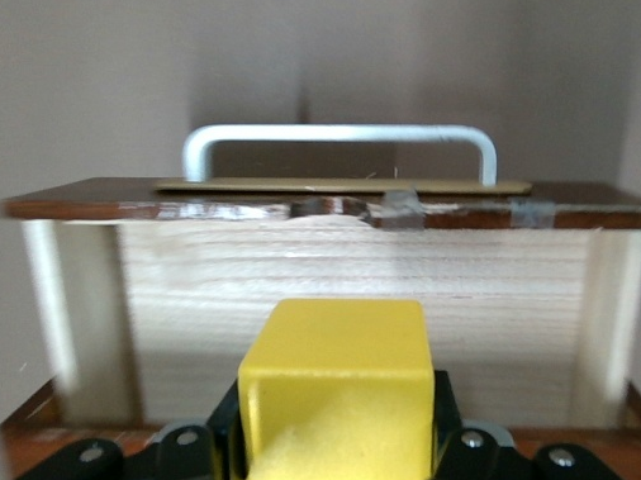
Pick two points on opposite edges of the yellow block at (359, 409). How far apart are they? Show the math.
Actual span ≈ 4.8 cm
Edge pixels: (242, 409), (432, 409)
Span in the image = 432 - 242 = 190 px
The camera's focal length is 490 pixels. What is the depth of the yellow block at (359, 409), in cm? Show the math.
Depth = focal length · actual span / span in the image = 490 · 4.8 / 190 = 12.4 cm
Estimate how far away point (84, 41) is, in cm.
39.4
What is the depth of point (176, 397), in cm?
34.4
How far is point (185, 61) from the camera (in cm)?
39.6
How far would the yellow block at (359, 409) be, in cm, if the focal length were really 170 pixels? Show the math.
Depth = focal length · actual span / span in the image = 170 · 4.8 / 190 = 4.3 cm
